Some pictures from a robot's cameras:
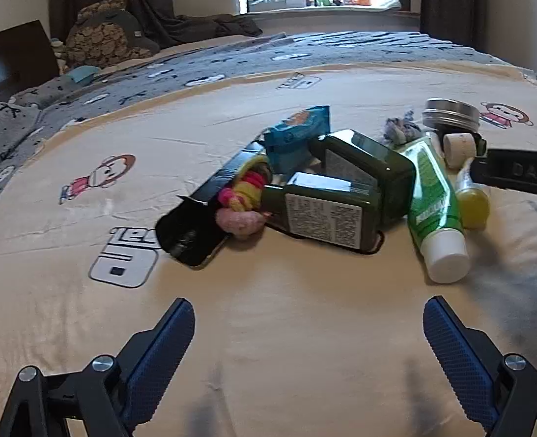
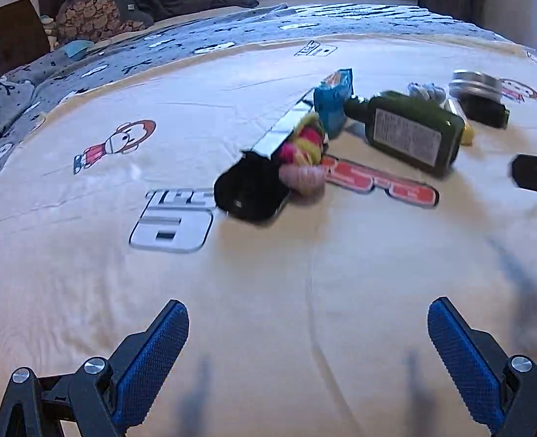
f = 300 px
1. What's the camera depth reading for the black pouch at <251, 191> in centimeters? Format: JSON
{"value_cm": 19.2}
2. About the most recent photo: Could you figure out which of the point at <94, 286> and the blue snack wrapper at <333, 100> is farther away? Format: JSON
{"value": "blue snack wrapper at <333, 100>"}
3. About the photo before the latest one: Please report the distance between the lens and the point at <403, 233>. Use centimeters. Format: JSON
{"value_cm": 19.4}
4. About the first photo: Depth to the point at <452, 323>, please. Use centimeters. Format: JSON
{"value_cm": 8.5}
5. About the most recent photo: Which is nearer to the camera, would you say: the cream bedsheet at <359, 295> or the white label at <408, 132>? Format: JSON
{"value": "cream bedsheet"}
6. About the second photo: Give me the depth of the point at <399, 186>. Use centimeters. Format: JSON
{"value_cm": 20.4}
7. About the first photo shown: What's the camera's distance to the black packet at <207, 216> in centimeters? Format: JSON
{"value_cm": 20.0}
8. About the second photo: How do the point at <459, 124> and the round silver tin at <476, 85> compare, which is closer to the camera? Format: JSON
{"value": "point at <459, 124>"}
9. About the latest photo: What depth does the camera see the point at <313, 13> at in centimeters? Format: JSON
{"value_cm": 81.1}
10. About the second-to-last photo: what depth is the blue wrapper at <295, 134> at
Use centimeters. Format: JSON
{"value_cm": 24.8}
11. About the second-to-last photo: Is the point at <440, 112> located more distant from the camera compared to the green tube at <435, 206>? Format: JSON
{"value": true}
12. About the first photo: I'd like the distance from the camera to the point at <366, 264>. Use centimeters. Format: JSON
{"value_cm": 18.0}
